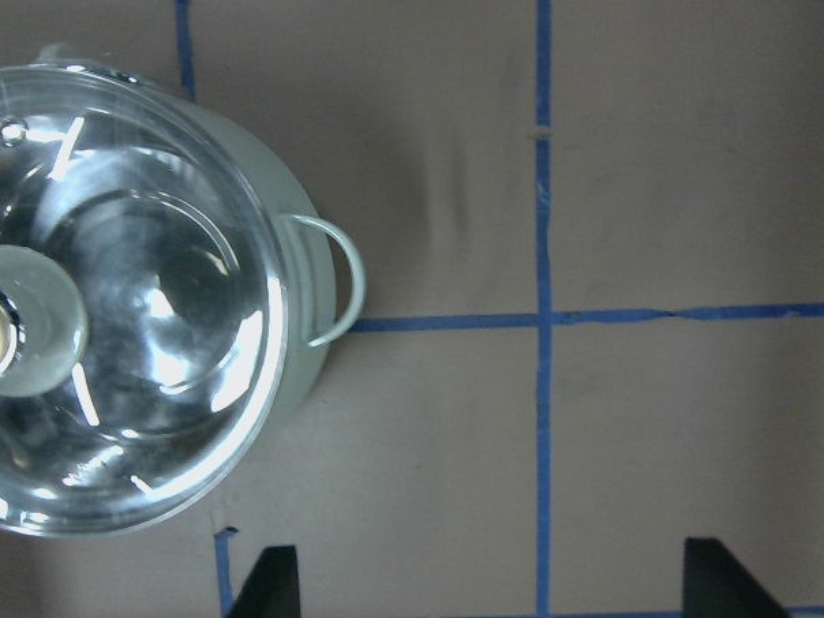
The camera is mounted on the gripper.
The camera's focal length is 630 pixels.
In the left-right direction, how far is the pot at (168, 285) from the fingers? Reply in plain English. Laterally, the pot lies away from the gripper tips by 188mm left.
How far must the end effector move forward until its tips are level with the pot? Reply in plain English. Measured along the approach axis, the fingertips are short of the pot by 256mm.
In the picture from the camera on the wrist, what's the up/down difference between the pot and the gripper's direction line? Reply in plain English. Measured in the wrist cam image, the pot's vertical distance from the end effector's aim line is 62mm up.
